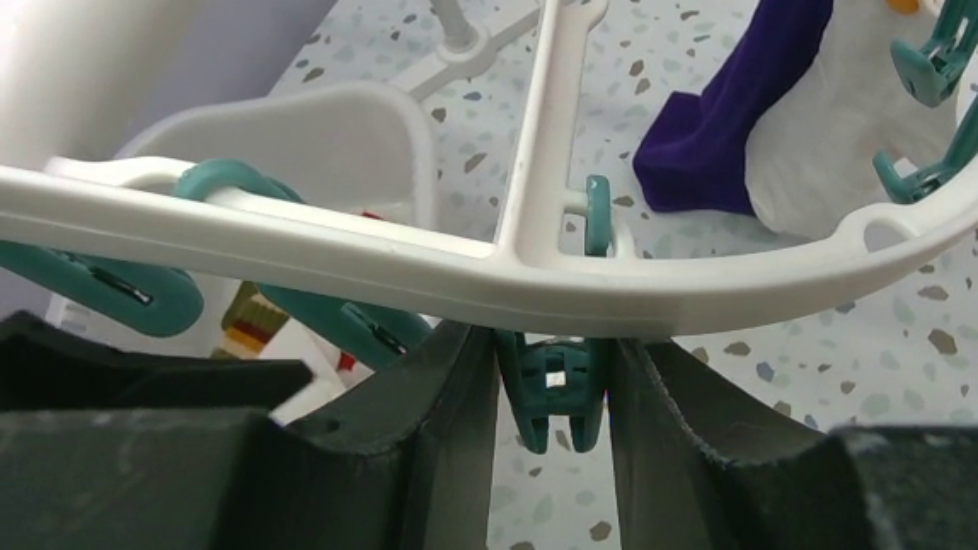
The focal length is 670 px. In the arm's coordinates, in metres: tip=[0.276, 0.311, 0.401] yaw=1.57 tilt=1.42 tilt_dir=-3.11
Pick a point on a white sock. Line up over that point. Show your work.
White sock: at (835, 137)
Spot straight below the gripper: (675, 518)
Error right in the image ≈ 0.114 m
Error up in the image ≈ 0.164 m
Image right, in the arm's axes = (cos(yaw), sin(yaw)) = (cos(1.57), sin(1.57)) = (0.001, 1.000)
Image up, in the arm's axes = (-sin(yaw), cos(yaw)) = (-1.000, 0.001)
Move = error right × image right + error up × image up = 0.114 × (0.001, 1.000) + 0.164 × (-1.000, 0.001) = (-0.164, 0.114) m
New position = tip + move = (0.276, 0.311) + (-0.164, 0.114) = (0.112, 0.425) m
Length of the move = √((-0.164)² + 0.114²) = 0.200 m
Lined up to begin with (within 0.02 m)? 0.200 ≥ 0.02, so no
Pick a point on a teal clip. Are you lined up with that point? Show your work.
Teal clip: at (556, 392)
Spot straight below the gripper: (675, 518)
Error right in the image ≈ 0.002 m
Error up in the image ≈ -0.022 m (as if seen from straight overhead; perspective puts the point's pixel above the landing spot)
Image right, in the arm's axes = (cos(yaw), sin(yaw)) = (cos(1.57), sin(1.57)) = (0.001, 1.000)
Image up, in the arm's axes = (-sin(yaw), cos(yaw)) = (-1.000, 0.001)
Move = error right × image right + error up × image up = 0.002 × (0.001, 1.000) + (-0.022) × (-1.000, 0.001) = (0.022, 0.002) m
New position = tip + move = (0.276, 0.311) + (0.022, 0.002) = (0.298, 0.313) m
Length of the move = √(0.022² + 0.002²) = 0.022 m
Lined up (within 0.02 m)? 0.022 ≥ 0.02, so no
